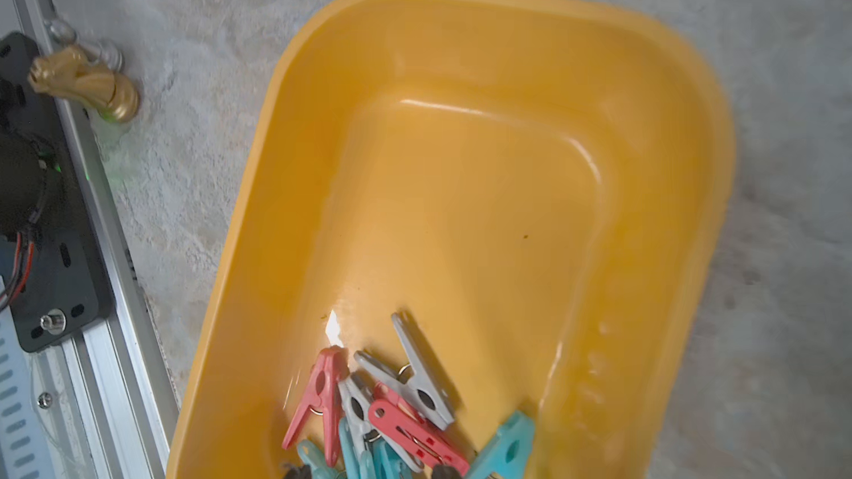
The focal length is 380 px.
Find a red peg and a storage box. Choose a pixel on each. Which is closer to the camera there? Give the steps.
Red peg: at (418, 437), depth ≈ 18.3 cm
Storage box: at (680, 186), depth ≈ 13.3 cm
Depths: 13.3 < 18.3
Answer: storage box
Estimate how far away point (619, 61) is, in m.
0.139
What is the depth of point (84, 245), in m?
0.252
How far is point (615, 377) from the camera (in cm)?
14.4
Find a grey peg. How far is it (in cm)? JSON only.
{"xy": [418, 376], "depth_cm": 18.8}
